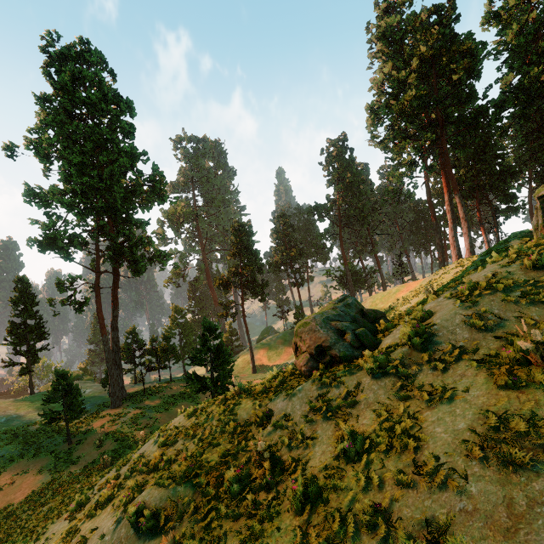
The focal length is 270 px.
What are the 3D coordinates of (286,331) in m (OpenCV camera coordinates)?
(2.92, 12.29, 56.59)

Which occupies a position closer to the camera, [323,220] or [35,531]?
[35,531]

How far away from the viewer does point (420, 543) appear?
3494 millimetres

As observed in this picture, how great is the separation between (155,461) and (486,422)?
32.3 ft

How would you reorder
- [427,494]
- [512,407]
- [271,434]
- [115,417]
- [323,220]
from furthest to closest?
[323,220] > [115,417] > [271,434] > [512,407] > [427,494]

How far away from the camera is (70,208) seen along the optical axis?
25891 millimetres

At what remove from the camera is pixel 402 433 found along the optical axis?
5.34m

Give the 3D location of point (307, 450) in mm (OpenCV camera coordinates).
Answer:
(842, 4250, 6492)

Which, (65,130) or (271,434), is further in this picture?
(65,130)

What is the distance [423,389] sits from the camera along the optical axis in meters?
6.17

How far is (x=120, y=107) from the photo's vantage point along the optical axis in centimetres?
3055

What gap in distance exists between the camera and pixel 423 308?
396 inches

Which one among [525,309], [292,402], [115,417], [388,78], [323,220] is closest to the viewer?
[525,309]

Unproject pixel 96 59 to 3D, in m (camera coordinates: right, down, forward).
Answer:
(-20.51, -24.78, 31.78)

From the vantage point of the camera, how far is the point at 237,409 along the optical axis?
32.5ft

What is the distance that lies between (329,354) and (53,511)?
45.6 feet

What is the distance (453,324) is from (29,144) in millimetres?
37583

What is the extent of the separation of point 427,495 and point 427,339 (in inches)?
165

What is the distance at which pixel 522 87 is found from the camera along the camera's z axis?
2839cm

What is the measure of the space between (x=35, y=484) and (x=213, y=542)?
20847 mm

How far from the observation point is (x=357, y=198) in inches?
2080

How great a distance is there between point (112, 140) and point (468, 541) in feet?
122

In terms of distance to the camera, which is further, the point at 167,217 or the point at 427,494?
the point at 167,217
